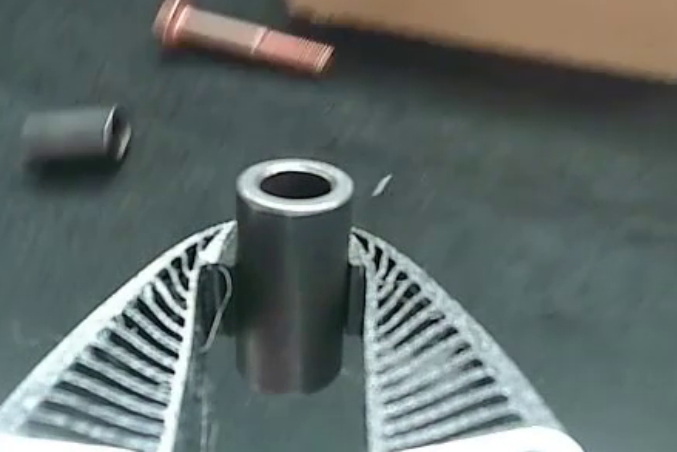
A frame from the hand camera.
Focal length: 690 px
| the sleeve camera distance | 5 inches |
